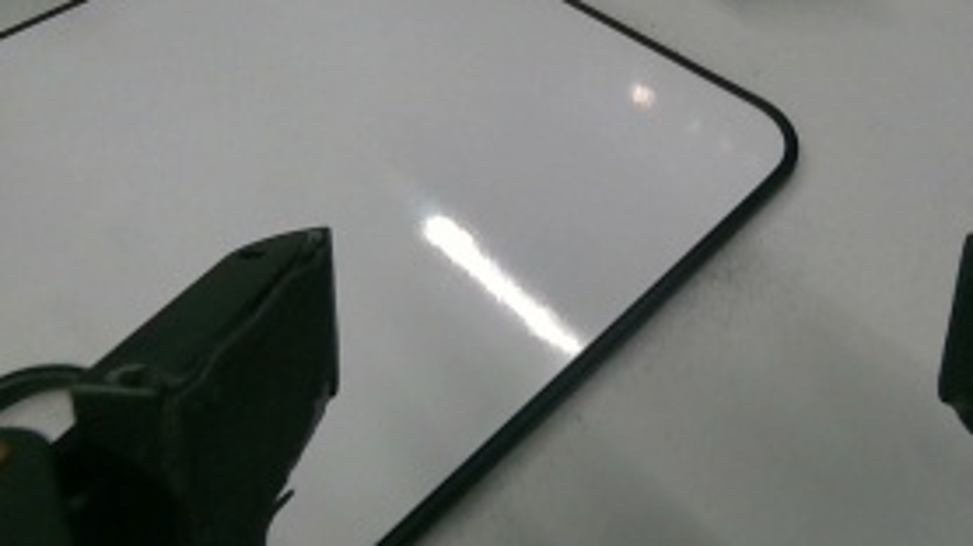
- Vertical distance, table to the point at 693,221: 0.0 cm
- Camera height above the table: 14.0 cm
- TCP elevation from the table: 5.0 cm
